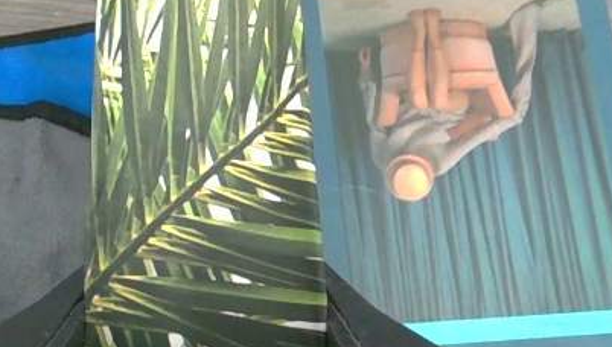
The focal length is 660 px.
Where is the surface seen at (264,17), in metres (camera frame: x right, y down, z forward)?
(-0.008, -0.028, 0.121)

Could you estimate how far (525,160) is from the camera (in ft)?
1.157

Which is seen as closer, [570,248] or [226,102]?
[226,102]

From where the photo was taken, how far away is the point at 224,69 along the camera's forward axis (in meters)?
0.117

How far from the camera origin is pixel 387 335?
98mm

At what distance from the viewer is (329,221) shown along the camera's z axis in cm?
33.3

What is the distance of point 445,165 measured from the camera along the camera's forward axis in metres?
0.348

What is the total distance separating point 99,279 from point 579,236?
29.5 cm

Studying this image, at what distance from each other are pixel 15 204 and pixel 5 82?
76 millimetres

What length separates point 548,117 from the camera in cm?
36.0

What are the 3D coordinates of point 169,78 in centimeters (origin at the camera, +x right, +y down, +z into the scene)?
(-2.4, -1.7, 11.6)

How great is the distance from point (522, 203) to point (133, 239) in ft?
0.908

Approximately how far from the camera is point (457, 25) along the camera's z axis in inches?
14.56

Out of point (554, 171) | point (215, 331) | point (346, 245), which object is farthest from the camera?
point (554, 171)

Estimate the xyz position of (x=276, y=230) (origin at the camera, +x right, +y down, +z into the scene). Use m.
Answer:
(-0.005, 0.009, 0.108)

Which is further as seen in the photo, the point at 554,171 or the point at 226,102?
the point at 554,171

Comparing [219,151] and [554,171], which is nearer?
[219,151]

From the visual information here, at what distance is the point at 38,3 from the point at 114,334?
1.081 feet

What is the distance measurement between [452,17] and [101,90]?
0.290m

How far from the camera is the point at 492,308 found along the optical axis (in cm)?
33.1

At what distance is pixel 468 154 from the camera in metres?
0.350

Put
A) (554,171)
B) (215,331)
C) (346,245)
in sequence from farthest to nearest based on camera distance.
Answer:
(554,171) → (346,245) → (215,331)
